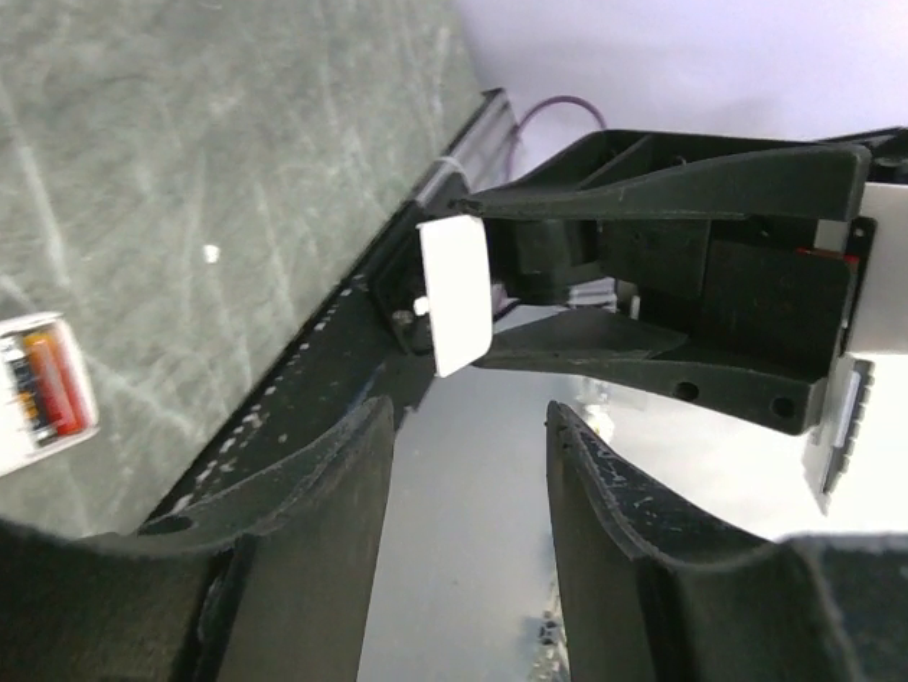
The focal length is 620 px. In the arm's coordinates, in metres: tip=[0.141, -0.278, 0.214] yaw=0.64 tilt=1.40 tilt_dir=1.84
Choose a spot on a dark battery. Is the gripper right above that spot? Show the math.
Dark battery: at (43, 433)
Going straight down, the gripper lands at: (17, 441)
Error right in the picture ≈ 0.011 m
Error up in the picture ≈ 0.005 m
Picture right, in the arm's axes = (cos(yaw), sin(yaw)) = (cos(0.64), sin(0.64)) = (0.802, 0.597)
Picture up, in the arm's axes = (-sin(yaw), cos(yaw)) = (-0.597, 0.802)
Move = error right * picture right + error up * picture up = 0.011 * (0.802, 0.597) + 0.005 * (-0.597, 0.802) = (0.006, 0.011) m
New position = tip + move = (0.141, -0.278) + (0.006, 0.011) = (0.147, -0.267) m
Distance to move = sqrt(0.006^2 + 0.011^2) = 0.013 m
Lined up (within 0.02 m)? 0.013 < 0.02, so yes
